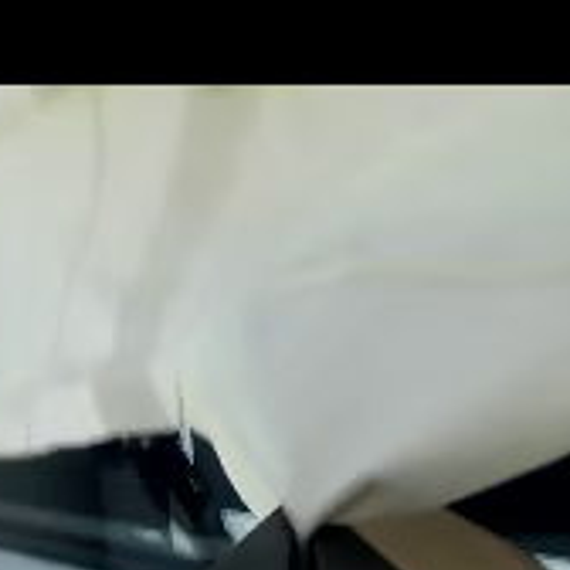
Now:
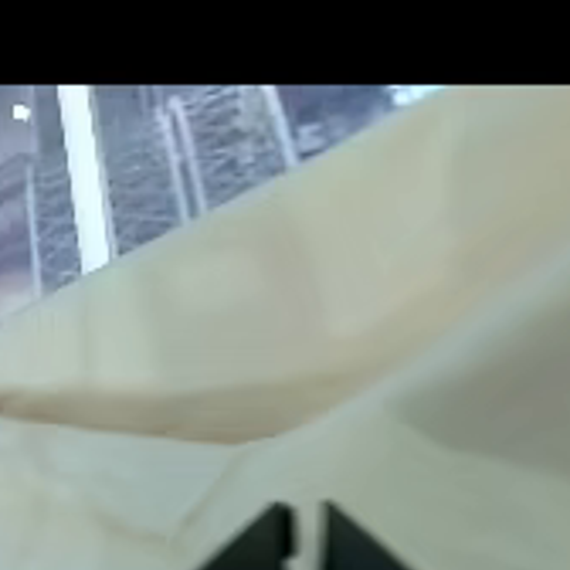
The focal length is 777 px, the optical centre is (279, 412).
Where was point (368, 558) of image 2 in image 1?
on the gripper
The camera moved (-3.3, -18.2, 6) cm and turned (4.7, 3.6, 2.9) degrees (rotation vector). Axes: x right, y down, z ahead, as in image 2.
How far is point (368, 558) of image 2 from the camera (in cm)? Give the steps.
In image 1: it moves with the camera, so can't triangulate
Depth by eye ~ 13.4 cm
